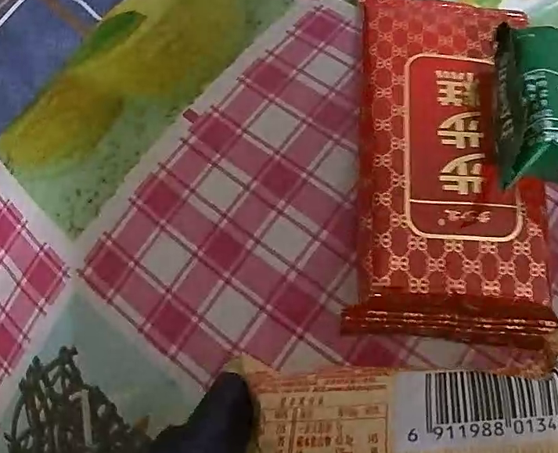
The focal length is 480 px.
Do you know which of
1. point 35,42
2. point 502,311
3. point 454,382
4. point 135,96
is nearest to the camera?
point 454,382

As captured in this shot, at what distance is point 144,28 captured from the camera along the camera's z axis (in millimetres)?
169

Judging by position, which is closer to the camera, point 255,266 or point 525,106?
point 525,106

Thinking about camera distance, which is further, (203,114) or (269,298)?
(203,114)

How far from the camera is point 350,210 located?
0.442 feet

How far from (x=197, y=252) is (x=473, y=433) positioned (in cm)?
8.9

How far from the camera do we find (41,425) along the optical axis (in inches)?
5.11

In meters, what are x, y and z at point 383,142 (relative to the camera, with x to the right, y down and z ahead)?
(0.028, -0.023, 0.127)

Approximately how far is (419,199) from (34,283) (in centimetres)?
12.2

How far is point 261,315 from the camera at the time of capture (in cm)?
13.0

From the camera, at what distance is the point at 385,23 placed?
5.57 inches

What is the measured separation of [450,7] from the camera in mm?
143

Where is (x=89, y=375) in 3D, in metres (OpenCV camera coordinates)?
(-0.059, 0.042, 0.132)

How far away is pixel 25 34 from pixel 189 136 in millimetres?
110

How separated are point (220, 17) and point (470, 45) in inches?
3.49

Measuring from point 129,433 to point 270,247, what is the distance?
0.068m

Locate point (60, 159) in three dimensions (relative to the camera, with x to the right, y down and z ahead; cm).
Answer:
(-7.8, -2.3, 15.6)

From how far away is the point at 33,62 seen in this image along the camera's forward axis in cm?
17.5

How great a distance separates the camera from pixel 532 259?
113 mm

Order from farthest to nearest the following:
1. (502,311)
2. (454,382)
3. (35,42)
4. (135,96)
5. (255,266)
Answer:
(35,42) > (135,96) > (255,266) > (502,311) > (454,382)

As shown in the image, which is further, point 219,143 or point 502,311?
point 219,143

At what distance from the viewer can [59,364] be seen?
5.29 inches

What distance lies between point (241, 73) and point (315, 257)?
0.067 meters
